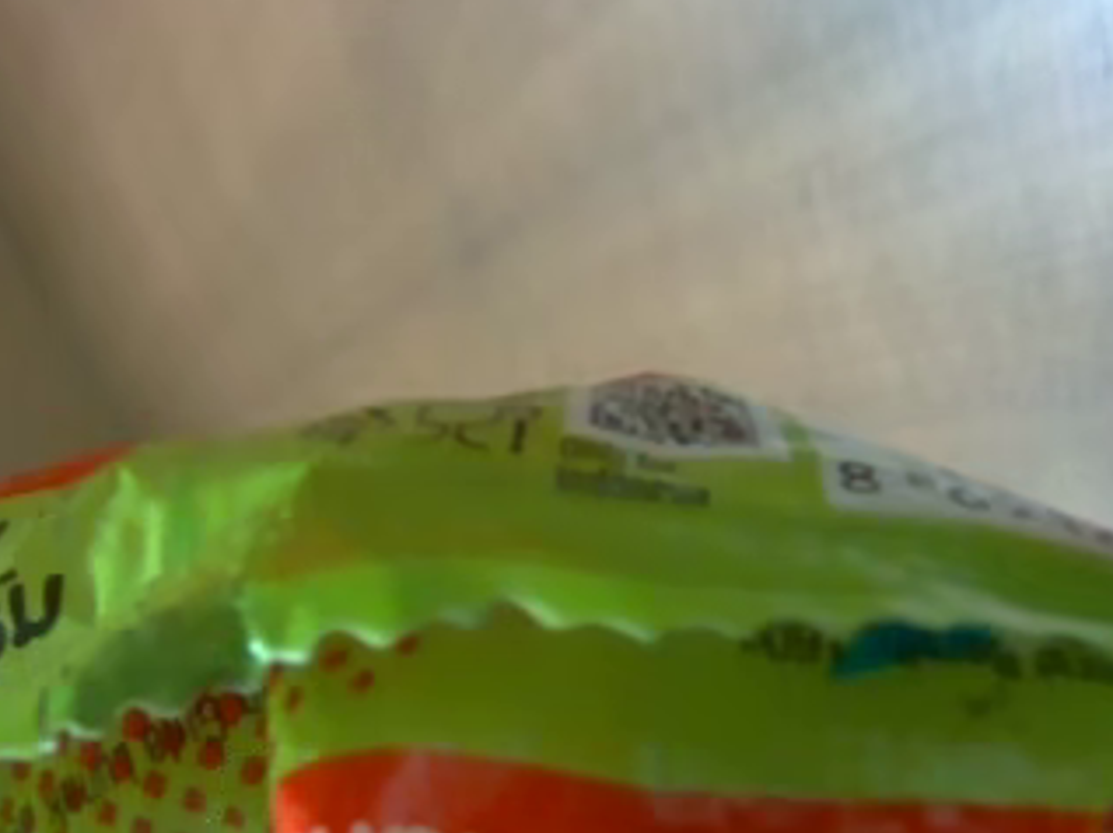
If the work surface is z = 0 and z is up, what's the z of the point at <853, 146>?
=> Roughly 0.00 m.
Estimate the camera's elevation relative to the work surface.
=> Roughly 0.10 m.
